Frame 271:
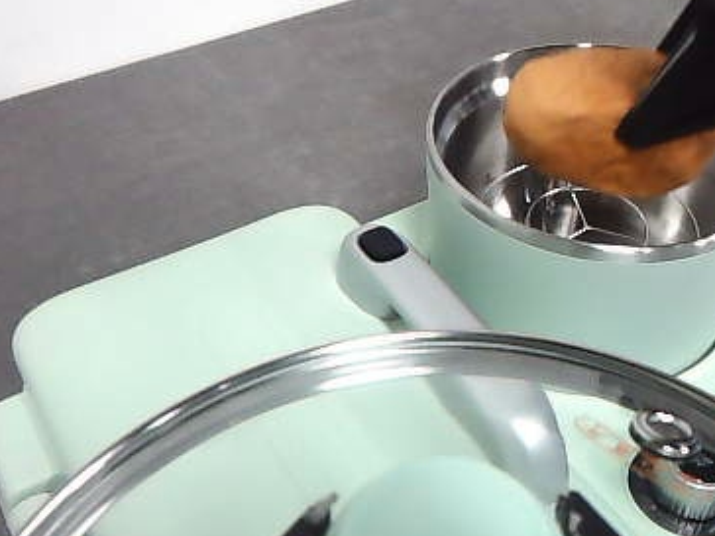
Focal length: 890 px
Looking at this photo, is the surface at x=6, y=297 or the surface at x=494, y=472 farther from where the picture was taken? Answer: the surface at x=6, y=297
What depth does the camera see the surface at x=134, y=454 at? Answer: approx. 16.6 cm
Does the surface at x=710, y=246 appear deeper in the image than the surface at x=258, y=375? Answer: yes
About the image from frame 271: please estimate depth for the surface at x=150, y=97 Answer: approx. 68.6 cm
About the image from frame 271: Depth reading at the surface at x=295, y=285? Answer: approx. 40.9 cm
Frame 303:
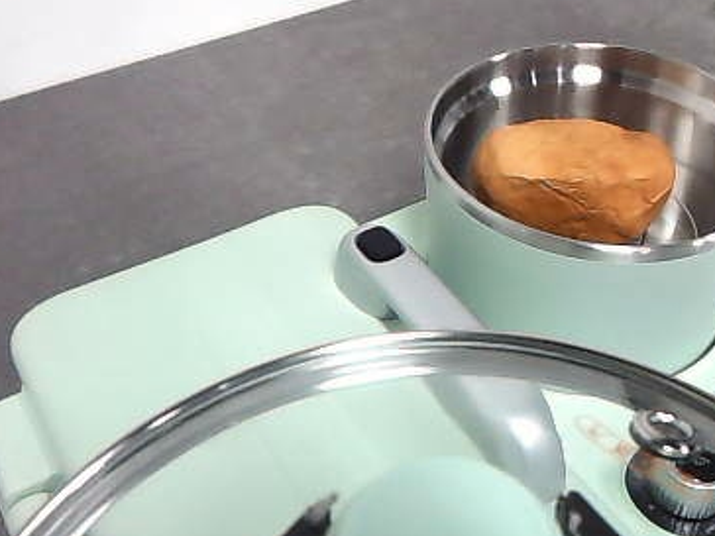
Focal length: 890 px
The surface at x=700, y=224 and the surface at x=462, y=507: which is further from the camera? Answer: the surface at x=700, y=224
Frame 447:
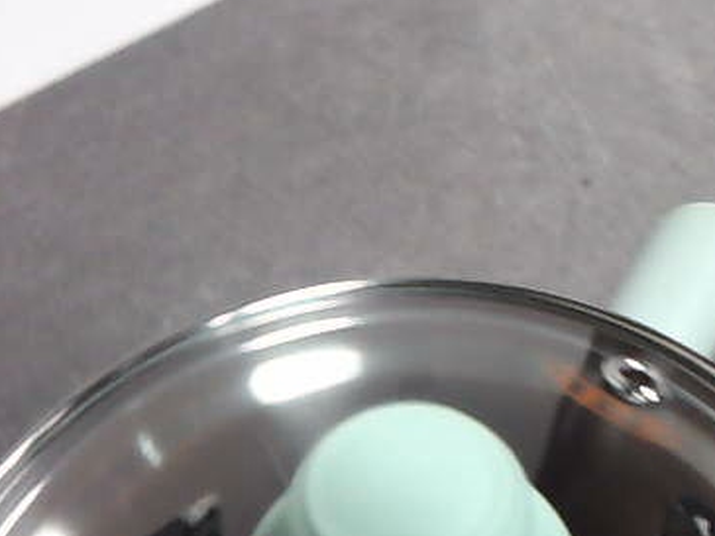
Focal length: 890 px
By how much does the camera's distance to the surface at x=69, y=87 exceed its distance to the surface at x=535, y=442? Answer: approx. 34.6 cm
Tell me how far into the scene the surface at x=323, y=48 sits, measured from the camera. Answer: approx. 54.2 cm
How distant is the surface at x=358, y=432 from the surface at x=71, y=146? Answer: approx. 40.8 cm
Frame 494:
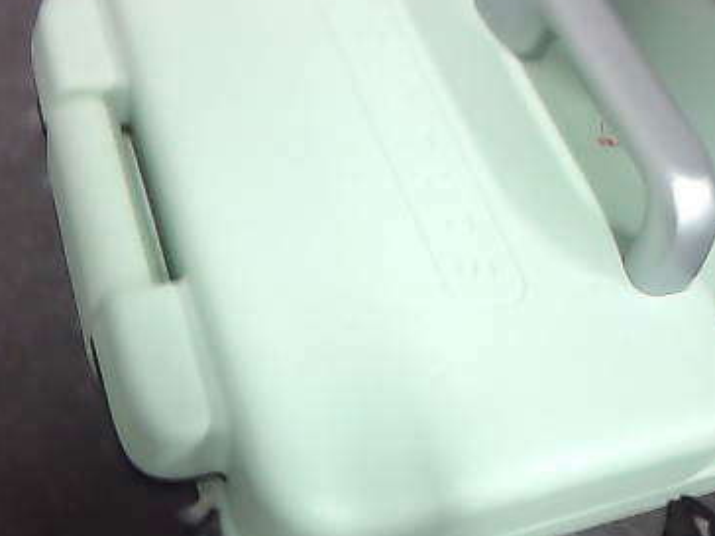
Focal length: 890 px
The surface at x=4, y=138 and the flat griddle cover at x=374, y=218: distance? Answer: approx. 18.1 cm
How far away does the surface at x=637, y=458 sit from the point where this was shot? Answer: approx. 24.8 cm
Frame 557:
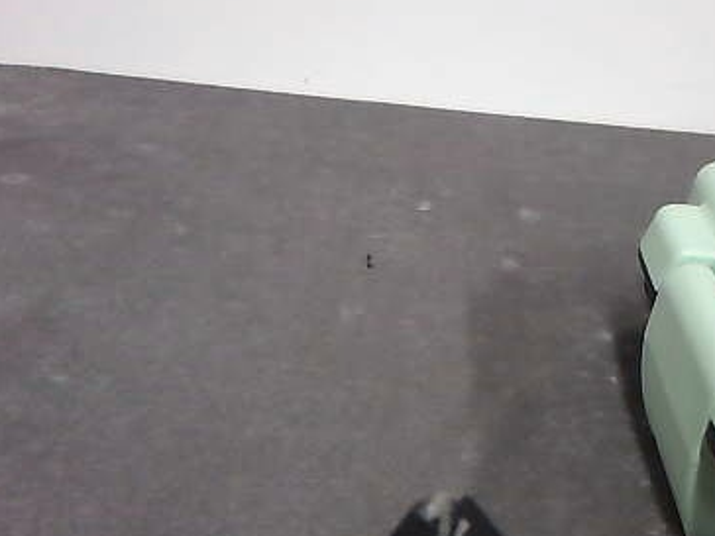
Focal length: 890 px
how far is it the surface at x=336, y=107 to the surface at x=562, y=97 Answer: approx. 17.9 cm
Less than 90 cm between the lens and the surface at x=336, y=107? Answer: yes
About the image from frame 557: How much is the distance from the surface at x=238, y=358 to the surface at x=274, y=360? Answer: approx. 1.5 cm
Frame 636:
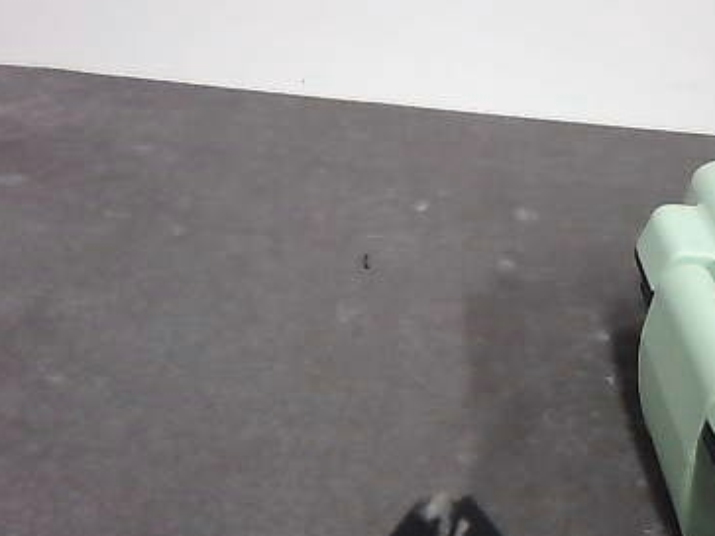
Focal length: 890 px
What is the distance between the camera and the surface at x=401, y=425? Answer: approx. 34.9 cm
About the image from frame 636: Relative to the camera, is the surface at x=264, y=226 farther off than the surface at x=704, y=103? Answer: no
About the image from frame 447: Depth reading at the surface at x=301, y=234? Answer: approx. 42.5 cm
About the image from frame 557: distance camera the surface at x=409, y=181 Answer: approx. 57.3 cm
